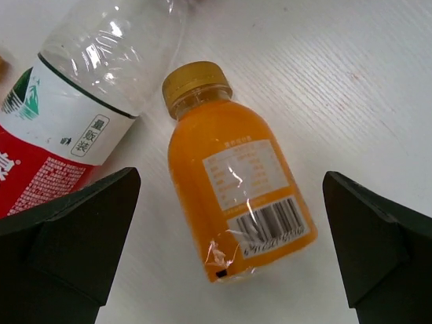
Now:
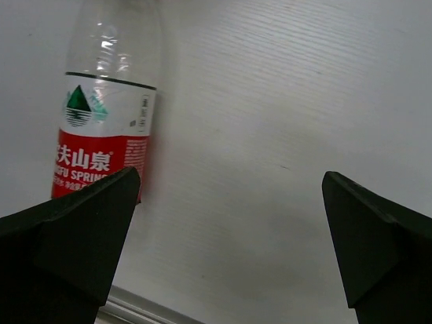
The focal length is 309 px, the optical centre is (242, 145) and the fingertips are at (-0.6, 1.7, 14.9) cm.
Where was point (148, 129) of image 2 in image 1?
[94, 158]
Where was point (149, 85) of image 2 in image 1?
[119, 108]
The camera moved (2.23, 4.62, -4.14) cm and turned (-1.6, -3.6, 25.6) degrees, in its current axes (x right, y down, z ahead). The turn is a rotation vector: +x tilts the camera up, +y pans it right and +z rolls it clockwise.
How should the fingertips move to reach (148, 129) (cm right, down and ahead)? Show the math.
Same point in image 1: (94, 158)
Lens distortion: small
Corrected for the turn = (94, 158) rotated by (1.6, 3.6, -25.6) degrees = (135, 206)
Parallax in y = 206 - 129 = 77 px
Pixels from centre = 206 - 145 = 61 px
Depth = (focal length × move down - pixels from centre × move ahead) / parallax = (309 × 4.62 - 61 × (-4.14)) / 77 = (1427.58 - (-252.54)) / 77 = 1680.12 / 77 = 21.8 cm
Right of the camera = (x - centre x) × depth / focal length = (148 - 242) × 21.8 / 309 = -6.6 cm
Down from the camera = (y - centre y) × depth / focal length = (129 - 145) × 21.8 / 309 = -1.1 cm
From the fingertips = (right, down, depth) - fingertips = (-6.6, -1.1, 21.8) - (-0.6, 1.7, 14.9) = (-6.0, -2.8, 6.9) cm
If I closed now, would that point be between the fingertips? no
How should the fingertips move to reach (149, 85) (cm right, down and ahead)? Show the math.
Same point in image 1: (119, 108)
Lens distortion: small
Corrected for the turn = (119, 108) rotated by (1.6, 3.6, -25.6) degrees = (135, 152)
Parallax in y = 152 - 85 = 67 px
Pixels from centre = 152 - 145 = 7 px
Depth = (focal length × move down - pixels from centre × move ahead) / parallax = (309 × 4.62 - 7 × (-4.14)) / 67 = (1427.58 - (-28.98)) / 67 = 1456.56 / 67 = 21.7 cm
Right of the camera = (x - centre x) × depth / focal length = (149 - 242) × 21.7 / 309 = -6.5 cm
Down from the camera = (y - centre y) × depth / focal length = (85 - 145) × 21.7 / 309 = -4.2 cm
From the fingertips = (right, down, depth) - fingertips = (-6.5, -4.2, 21.7) - (-0.6, 1.7, 14.9) = (-5.9, -5.9, 6.8) cm
If I closed now, would that point be between the fingertips? no
